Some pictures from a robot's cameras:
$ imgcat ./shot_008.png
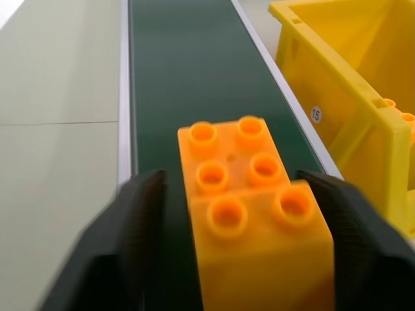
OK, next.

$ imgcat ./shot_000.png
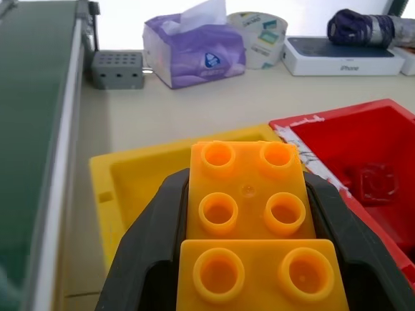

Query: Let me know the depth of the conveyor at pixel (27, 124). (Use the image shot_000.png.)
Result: 19.7 centimeters
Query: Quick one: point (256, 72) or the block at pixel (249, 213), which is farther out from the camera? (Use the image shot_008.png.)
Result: point (256, 72)
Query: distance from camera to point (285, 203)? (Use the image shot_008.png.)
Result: 7.4 centimeters
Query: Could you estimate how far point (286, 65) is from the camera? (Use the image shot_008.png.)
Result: 19.6 centimeters
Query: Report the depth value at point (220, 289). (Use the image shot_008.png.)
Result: 6.8 centimeters
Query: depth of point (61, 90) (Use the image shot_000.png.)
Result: 23.5 centimeters
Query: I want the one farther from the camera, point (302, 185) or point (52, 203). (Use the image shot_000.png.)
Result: point (52, 203)
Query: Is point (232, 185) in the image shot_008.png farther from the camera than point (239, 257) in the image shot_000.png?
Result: yes
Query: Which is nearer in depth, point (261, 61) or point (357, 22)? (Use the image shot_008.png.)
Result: point (261, 61)
